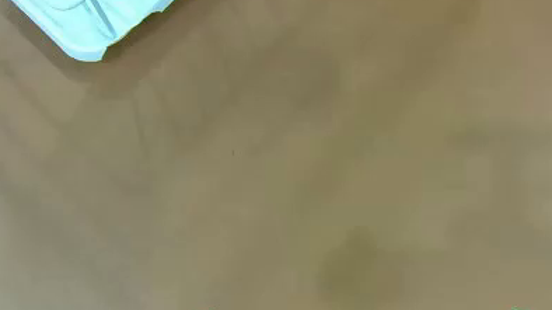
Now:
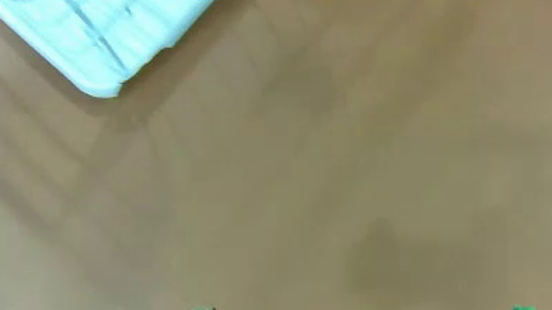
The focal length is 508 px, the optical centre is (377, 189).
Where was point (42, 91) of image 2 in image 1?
[25, 54]
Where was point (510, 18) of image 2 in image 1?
[515, 6]
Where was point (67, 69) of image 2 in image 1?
[52, 31]
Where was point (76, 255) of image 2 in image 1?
[50, 228]
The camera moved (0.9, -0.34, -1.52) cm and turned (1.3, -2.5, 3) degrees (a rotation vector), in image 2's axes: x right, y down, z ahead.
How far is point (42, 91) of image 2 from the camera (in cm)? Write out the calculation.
Same point in image 1: (25, 54)
Lens distortion: too large to triangulate
Estimated depth: about 31.0 cm
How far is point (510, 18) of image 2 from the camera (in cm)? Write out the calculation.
Same point in image 1: (515, 6)
Lens distortion: too large to triangulate
Estimated depth: about 36.7 cm
